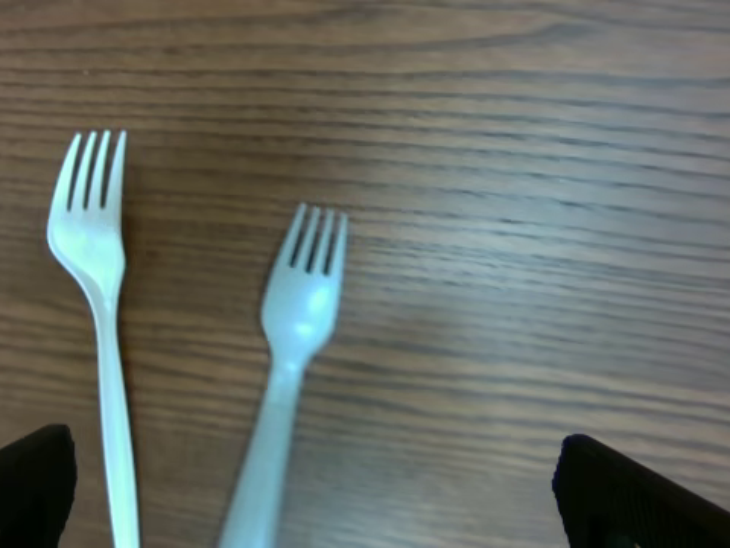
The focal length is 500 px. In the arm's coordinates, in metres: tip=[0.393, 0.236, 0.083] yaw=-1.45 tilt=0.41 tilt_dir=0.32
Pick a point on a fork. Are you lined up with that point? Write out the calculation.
Fork: pixel (301, 302)
Going straight down, the gripper lands at: (336, 353)
Offset right in the image ~ -0.012 m
Offset up in the image ~ 0.021 m
Image right, in the arm's axes = (cos(yaw), sin(yaw)) = (cos(-1.45), sin(-1.45)) = (0.121, -0.993)
Image up, in the arm's axes = (-sin(yaw), cos(yaw)) = (0.993, 0.121)
Move = offset right * image right + offset up * image up = -0.012 * (0.121, -0.993) + 0.021 * (0.993, 0.121) = (0.019, 0.014) m
Goal = tip + move = (0.393, 0.236) + (0.019, 0.014) = (0.412, 0.250) m
Distance to move = sqrt(0.019**2 + 0.014**2) = 0.024 m
Lined up (within 0.02 m)? 0.024 >= 0.02, so no
